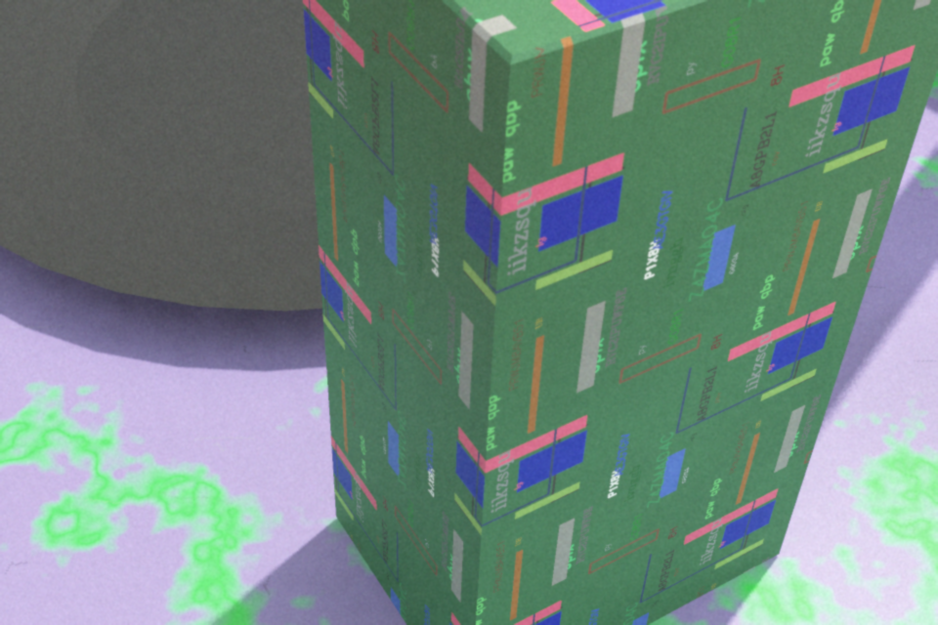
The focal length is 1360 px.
Operator: How do pixel [690, 113] and pixel [162, 624] compare, which is closer to the camera?
Robot: Pixel [690, 113], it seems.
Operator: How do pixel [925, 435] and pixel [676, 189] compare, which is closer to the camera?
Robot: Pixel [676, 189], it seems.
Operator: How do pixel [284, 8] and pixel [648, 293] compare, which is closer to the camera?
Robot: Pixel [648, 293], it seems.
Operator: If you stretched a string from pixel [648, 293] straight to pixel [699, 294], how long would it be (millimeters)?
Robot: My estimate is 13 millimetres.
Operator: depth of pixel [699, 294]
Answer in millimeters.
Robot: I'd estimate 237 millimetres.
Operator: In the actual world, pixel [925, 435] is how far from pixel [676, 189] (millimeters)?
Robot: Best guess: 180 millimetres.
